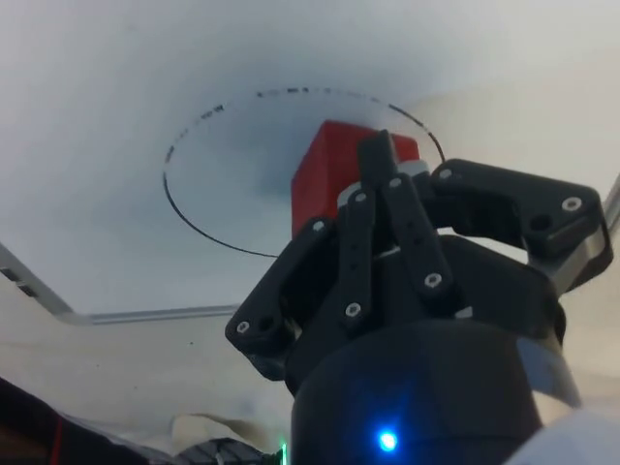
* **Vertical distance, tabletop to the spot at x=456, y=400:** 174 millimetres
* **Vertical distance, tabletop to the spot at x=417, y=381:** 170 millimetres
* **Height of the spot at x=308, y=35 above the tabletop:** 0 millimetres
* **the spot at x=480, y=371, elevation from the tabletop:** 168 millimetres
